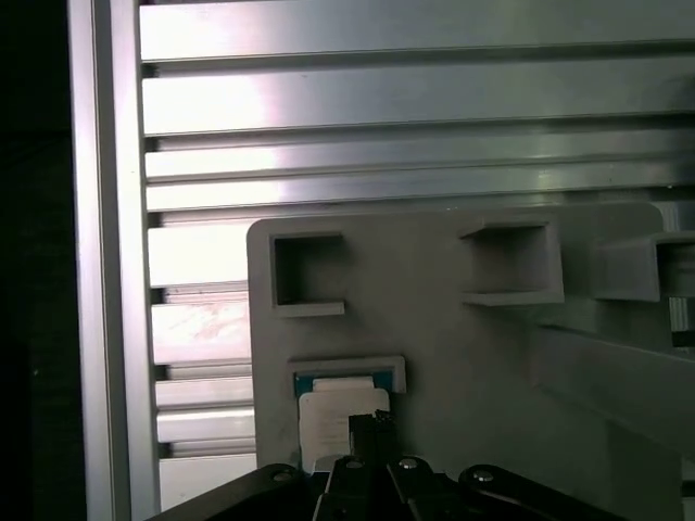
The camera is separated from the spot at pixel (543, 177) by 231 millimetres.
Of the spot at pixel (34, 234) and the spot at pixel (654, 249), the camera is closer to the spot at pixel (654, 249).
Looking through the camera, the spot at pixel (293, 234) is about 182 millimetres away.
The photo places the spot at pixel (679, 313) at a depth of 229 millimetres.
